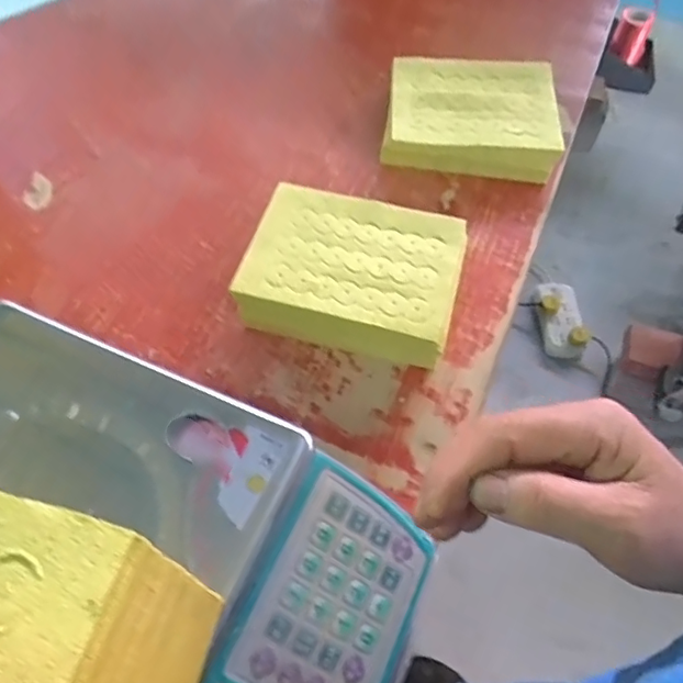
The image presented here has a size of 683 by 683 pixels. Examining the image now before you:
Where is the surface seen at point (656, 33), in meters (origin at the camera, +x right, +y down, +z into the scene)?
(0.863, -0.845, 1.690)

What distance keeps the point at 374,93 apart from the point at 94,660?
58.4 centimetres

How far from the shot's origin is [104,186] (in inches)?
22.69

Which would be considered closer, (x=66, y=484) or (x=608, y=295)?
(x=66, y=484)

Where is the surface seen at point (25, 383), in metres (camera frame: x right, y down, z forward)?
(-0.184, 0.025, 0.360)

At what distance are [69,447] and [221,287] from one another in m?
0.21

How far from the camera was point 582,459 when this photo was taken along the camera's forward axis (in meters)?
0.25

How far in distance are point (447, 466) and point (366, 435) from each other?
0.20m

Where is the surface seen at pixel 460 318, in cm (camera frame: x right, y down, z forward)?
(9.8, -1.9, 50.8)

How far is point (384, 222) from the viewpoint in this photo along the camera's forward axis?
0.50 m

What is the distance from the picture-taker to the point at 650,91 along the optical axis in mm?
1837

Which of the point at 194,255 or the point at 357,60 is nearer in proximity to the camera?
the point at 194,255

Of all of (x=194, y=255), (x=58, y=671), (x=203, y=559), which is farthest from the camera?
(x=194, y=255)

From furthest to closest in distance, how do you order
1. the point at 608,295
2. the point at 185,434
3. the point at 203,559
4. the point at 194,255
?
the point at 608,295 > the point at 194,255 > the point at 185,434 > the point at 203,559

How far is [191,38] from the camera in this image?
675mm

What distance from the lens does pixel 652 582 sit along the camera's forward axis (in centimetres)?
25.3

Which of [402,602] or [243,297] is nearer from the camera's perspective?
[402,602]

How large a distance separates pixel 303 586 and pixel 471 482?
0.444ft

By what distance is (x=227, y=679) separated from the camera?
310mm

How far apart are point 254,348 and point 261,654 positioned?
0.772ft

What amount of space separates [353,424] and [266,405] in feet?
0.22

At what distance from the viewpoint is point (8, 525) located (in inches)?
7.99

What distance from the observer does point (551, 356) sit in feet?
4.93
